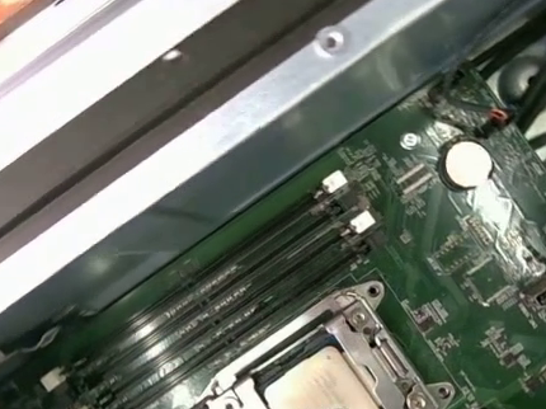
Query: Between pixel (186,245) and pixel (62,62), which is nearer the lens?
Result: Pixel (186,245).
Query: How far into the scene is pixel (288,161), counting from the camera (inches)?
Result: 7.8 inches.
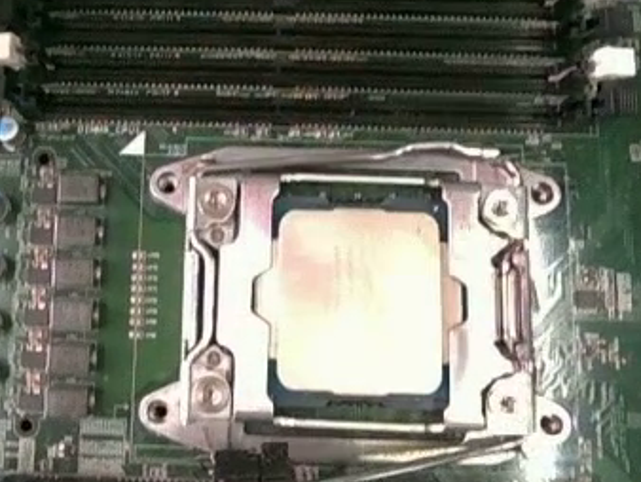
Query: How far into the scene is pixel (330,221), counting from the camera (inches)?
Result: 7.2 inches.
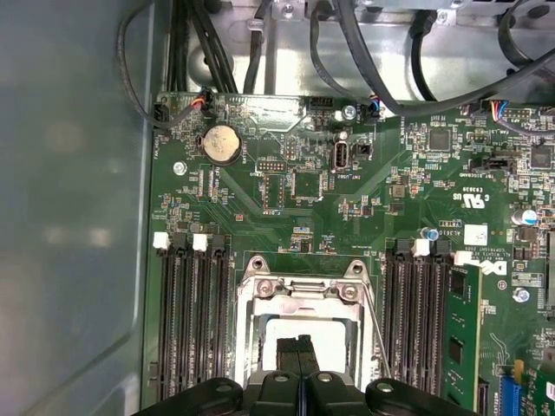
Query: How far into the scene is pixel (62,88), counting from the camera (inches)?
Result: 4.7 inches.
